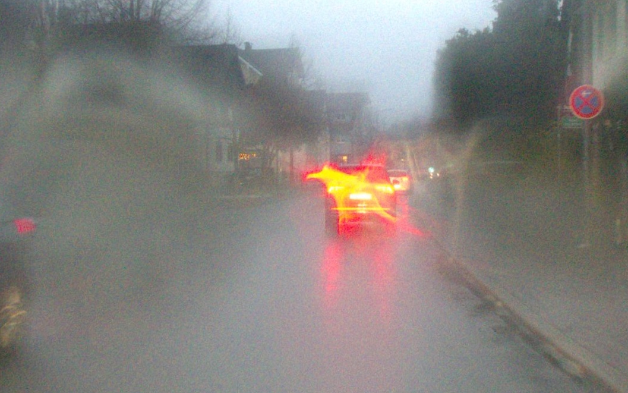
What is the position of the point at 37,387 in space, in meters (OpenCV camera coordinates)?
(-1.96, 1.29, 6.91)

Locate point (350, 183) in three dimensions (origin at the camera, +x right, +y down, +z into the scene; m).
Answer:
(0.89, -0.31, 23.24)

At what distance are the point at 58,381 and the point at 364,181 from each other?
16.5 meters

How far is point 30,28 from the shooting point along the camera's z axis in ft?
94.5

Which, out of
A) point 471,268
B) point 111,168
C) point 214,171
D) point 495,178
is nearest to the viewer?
point 471,268

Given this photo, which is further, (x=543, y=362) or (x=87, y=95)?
(x=87, y=95)

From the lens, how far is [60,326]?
9.52 metres

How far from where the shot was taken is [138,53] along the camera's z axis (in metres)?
29.8

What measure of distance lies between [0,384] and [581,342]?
4858 mm

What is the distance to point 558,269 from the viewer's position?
13.9 meters

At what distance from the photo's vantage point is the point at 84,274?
14196mm

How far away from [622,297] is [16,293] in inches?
260

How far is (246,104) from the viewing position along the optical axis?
5663 cm

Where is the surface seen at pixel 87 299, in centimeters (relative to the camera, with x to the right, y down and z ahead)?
(-272, 117, 1168)

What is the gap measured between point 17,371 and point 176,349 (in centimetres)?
133

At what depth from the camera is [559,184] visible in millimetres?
26330

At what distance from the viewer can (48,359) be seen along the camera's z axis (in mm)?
7949

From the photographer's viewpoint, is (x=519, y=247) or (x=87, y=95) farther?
(x=87, y=95)

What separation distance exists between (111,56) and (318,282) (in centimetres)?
1754

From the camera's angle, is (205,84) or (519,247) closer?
(519,247)

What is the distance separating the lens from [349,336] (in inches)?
354

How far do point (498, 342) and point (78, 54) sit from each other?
2283cm

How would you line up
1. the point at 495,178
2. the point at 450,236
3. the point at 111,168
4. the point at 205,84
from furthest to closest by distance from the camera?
1. the point at 111,168
2. the point at 205,84
3. the point at 495,178
4. the point at 450,236
